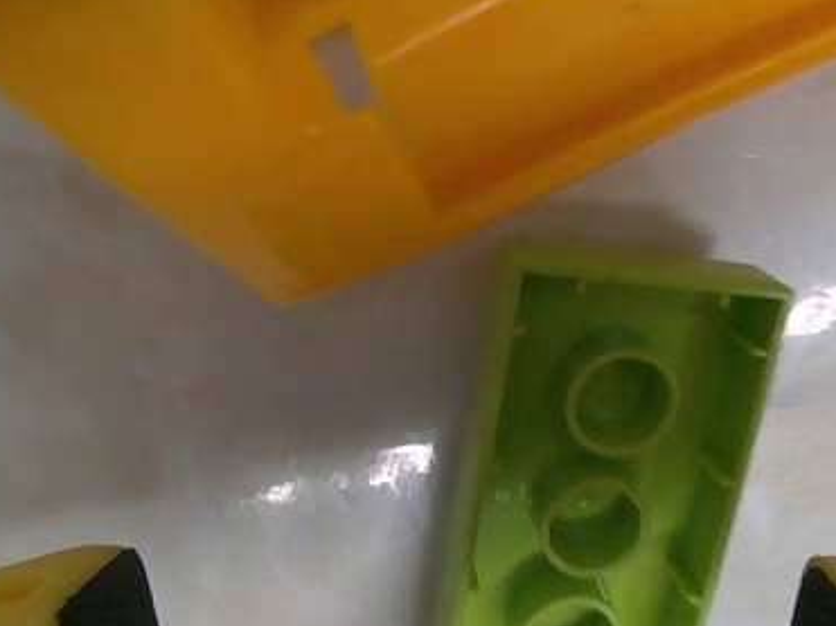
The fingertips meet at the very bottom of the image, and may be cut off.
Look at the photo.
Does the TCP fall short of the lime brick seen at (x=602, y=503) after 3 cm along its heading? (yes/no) No.
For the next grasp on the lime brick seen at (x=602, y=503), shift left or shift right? Right.
